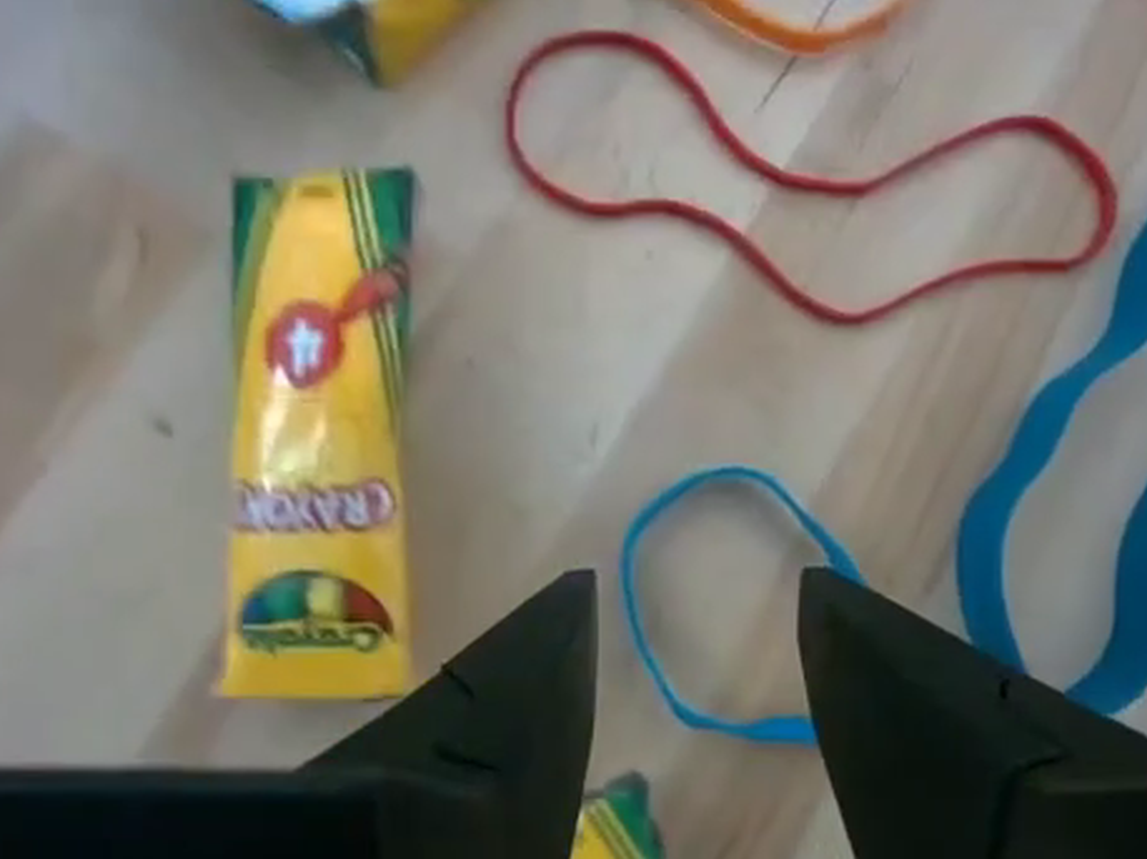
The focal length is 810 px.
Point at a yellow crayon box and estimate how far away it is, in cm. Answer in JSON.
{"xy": [319, 612], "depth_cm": 13.6}
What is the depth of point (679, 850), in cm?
16.2
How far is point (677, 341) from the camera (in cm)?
17.1
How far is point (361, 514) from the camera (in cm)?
13.8
